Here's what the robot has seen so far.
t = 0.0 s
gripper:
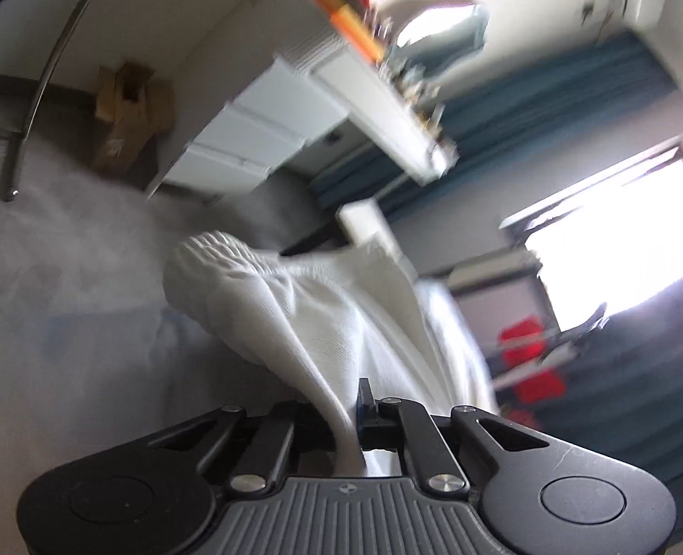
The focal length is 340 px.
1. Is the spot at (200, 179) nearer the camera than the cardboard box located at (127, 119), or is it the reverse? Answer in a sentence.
It looks like the cardboard box located at (127, 119) is nearer.
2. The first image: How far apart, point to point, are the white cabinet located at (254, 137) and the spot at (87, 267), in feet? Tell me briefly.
Estimated: 2.1ft.
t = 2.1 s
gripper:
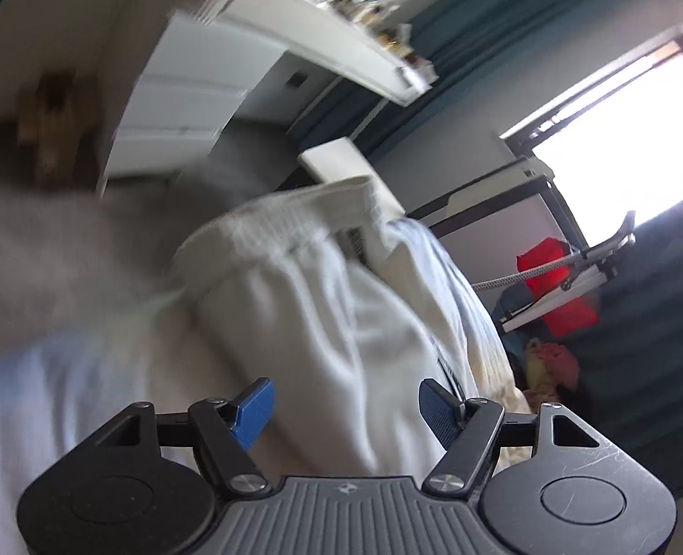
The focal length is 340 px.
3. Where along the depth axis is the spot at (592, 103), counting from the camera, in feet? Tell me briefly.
Looks like 4.1ft.
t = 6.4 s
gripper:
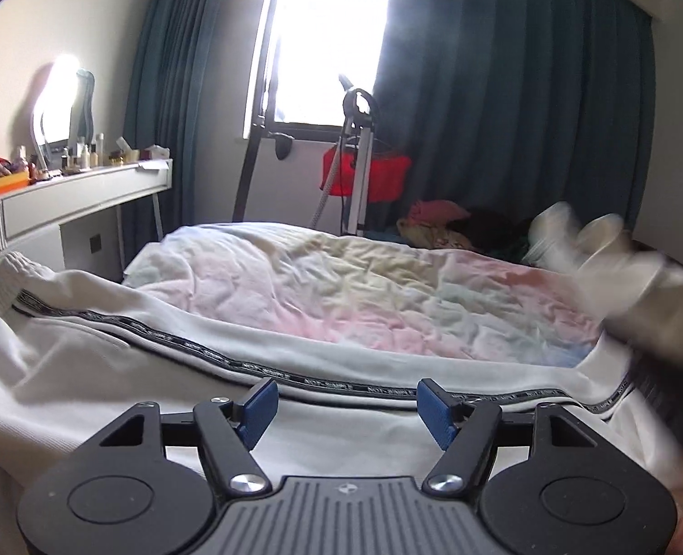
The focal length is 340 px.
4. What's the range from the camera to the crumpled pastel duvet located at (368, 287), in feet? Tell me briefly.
Roughly 1.8ft from the viewpoint.
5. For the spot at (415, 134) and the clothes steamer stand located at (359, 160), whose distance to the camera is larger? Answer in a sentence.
I think the spot at (415, 134).
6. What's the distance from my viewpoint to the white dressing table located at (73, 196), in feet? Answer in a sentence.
Its depth is about 3.2ft.
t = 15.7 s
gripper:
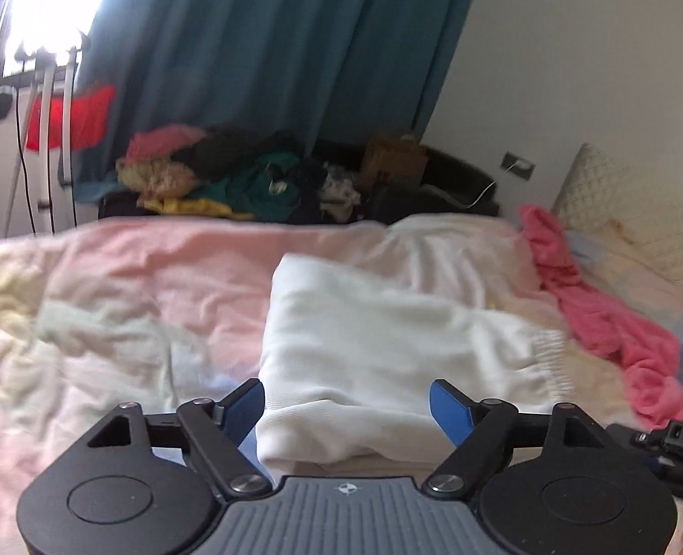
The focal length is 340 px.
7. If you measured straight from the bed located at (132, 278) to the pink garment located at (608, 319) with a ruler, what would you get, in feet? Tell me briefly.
Somewhere around 3.5ft.
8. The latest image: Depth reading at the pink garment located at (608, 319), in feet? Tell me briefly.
About 2.4ft.
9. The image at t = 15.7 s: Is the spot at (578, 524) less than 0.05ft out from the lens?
No.
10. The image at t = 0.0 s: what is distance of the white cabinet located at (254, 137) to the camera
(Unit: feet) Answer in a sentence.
I'd say 3.3ft.
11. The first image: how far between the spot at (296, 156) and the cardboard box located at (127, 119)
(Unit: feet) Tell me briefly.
Around 3.8ft, point to point.
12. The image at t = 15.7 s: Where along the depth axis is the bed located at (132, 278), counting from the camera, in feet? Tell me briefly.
Somewhere near 1.2ft.
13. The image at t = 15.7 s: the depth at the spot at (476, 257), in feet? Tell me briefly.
2.2ft from the camera.
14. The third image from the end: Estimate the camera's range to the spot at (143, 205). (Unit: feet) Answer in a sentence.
The spot at (143, 205) sits about 3.3ft away.
